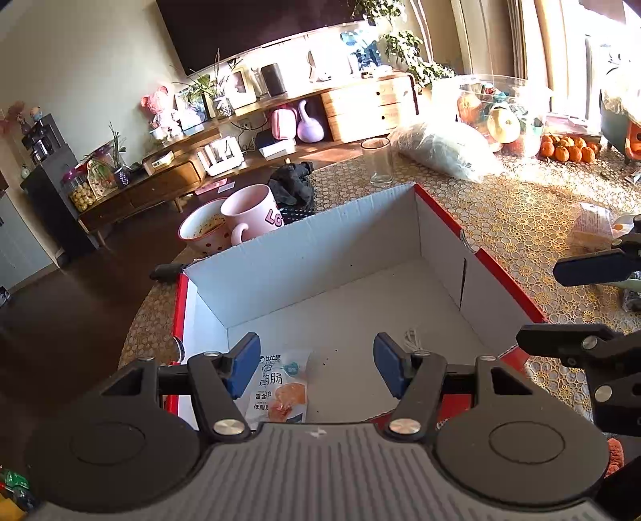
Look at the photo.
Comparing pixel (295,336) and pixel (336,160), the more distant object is pixel (336,160).
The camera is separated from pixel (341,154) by 1.62 m.
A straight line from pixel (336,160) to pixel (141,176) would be 1.27 m long.
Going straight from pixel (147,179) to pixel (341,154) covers 1.22 m.
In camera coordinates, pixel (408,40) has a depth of 1.27 m.
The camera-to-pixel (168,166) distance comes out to 1.62 m.
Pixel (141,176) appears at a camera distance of 1.67 m.
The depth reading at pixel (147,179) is 1.64 m.
